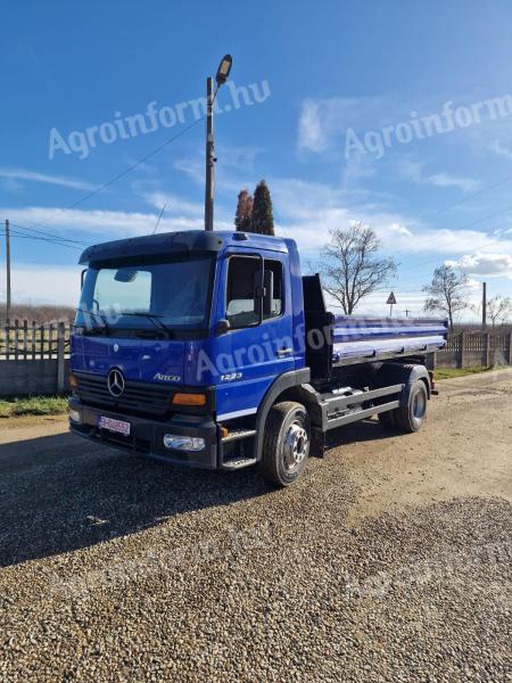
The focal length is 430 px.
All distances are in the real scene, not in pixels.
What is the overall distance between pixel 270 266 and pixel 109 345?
1758mm

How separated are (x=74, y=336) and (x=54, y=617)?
277cm

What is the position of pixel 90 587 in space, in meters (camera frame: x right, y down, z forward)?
(-1.05, 1.56, 2.70)

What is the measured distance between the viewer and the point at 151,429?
3.69m

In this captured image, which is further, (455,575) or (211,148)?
(211,148)

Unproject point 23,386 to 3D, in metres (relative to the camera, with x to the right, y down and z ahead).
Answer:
(-4.70, 0.91, 8.62)

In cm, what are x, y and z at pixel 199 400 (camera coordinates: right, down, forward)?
(-47, 49, 357)

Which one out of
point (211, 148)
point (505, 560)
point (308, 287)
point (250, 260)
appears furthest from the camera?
point (211, 148)

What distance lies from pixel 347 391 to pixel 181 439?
9.70 ft

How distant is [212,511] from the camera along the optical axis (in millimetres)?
3848

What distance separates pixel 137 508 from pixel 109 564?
0.86m

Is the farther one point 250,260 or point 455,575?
point 250,260

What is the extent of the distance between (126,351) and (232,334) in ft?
3.26

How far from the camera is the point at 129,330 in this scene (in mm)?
3957

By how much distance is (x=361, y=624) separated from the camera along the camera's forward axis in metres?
2.46

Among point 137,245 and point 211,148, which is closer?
point 137,245

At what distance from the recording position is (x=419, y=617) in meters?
2.54

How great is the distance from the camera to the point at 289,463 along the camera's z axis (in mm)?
4426

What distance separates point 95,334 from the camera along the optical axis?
167 inches

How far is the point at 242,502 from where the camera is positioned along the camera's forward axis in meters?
4.07

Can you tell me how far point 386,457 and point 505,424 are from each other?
330cm

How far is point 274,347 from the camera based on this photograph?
430 centimetres

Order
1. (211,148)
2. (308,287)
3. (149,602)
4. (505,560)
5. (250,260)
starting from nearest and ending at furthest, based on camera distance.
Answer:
(149,602) < (505,560) < (250,260) < (308,287) < (211,148)
